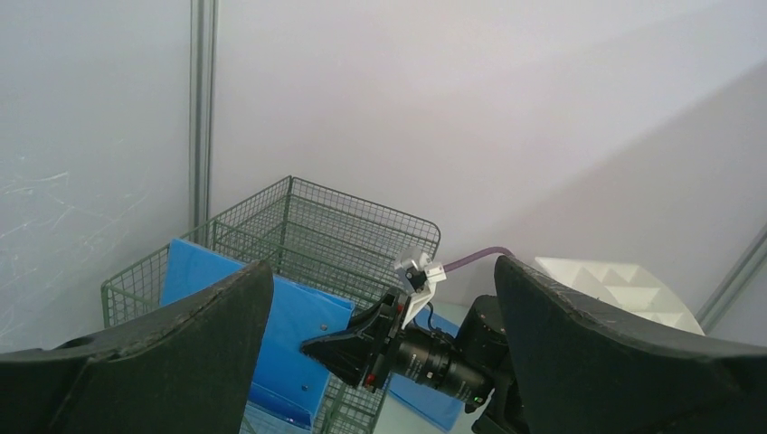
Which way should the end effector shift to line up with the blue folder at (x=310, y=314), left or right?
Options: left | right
left
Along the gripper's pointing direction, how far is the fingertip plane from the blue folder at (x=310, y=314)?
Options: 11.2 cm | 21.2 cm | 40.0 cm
11.2 cm
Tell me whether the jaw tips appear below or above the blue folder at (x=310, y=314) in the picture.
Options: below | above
above
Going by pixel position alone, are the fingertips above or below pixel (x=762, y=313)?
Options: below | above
above
